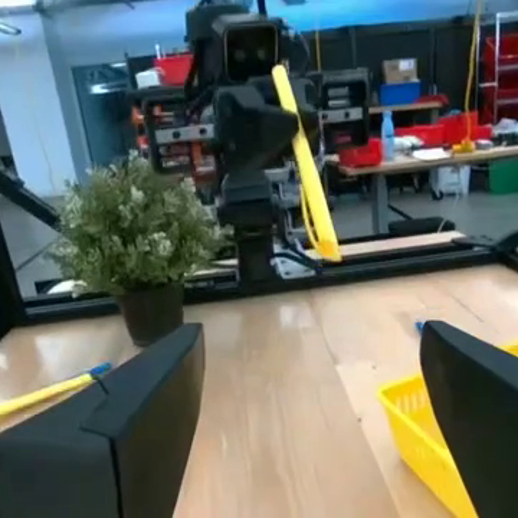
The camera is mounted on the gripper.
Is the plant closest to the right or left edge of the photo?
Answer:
Left
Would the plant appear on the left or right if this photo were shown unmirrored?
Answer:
Left
